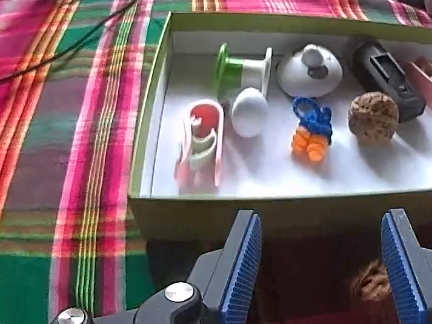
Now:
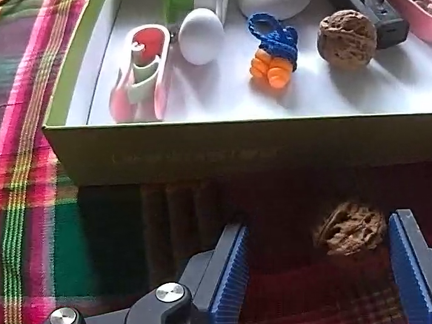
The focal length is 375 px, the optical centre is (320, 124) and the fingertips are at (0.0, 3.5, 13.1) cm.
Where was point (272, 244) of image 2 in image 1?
[314, 292]
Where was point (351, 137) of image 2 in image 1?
[378, 204]
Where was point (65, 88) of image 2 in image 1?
[139, 160]
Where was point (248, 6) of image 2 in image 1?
[286, 83]
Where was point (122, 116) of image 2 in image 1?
[185, 184]
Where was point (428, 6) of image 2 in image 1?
out of view
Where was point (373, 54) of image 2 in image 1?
[395, 129]
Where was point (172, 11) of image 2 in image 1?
[223, 87]
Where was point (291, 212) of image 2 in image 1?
[330, 268]
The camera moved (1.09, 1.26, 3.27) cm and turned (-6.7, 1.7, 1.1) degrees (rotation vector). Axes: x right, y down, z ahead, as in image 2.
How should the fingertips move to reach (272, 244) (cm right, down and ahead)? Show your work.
Match in image 1: (314, 292)
Lens distortion: large, but it mostly cancels out here
Without the rotation = (314, 292) rotated by (6.7, -1.7, -1.1) degrees = (306, 242)
Shift in x = 306 − 272 = 34 px
Pixels from centre = 306 − 320 = -14 px
Depth = (focal length × move right − pixels from centre × move ahead) ÷ shift = (375 × 1.09 − (-14) × 3.27) ÷ 34 = (408.75 − (-45.78)) ÷ 34 = 454.53 ÷ 34 = 13.4 cm
Right of the camera ≈ -1.8 cm
Down from the camera ≈ 4.5 cm
From the fingertips = (right, down, depth) − fingertips = (-1.8, 4.5, 13.4) − (0.0, 3.5, 13.1) = (-1.8, 1.0, 0.3) cm
Would closing now pinch that exact spot? maybe
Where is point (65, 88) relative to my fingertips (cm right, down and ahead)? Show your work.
Match in image 1: (139, 160)
Lens distortion: too large to triangulate
Depth by eye ≈ 11.4 cm
Right of the camera ≈ -9.4 cm
Down from the camera ≈ -1.3 cm
From the fingertips = (right, down, depth) − fingertips = (-9.4, -1.3, 11.4) − (0.0, 3.5, 13.1) = (-9.4, -4.8, -1.7) cm
Would closing now pinch that exact spot? no
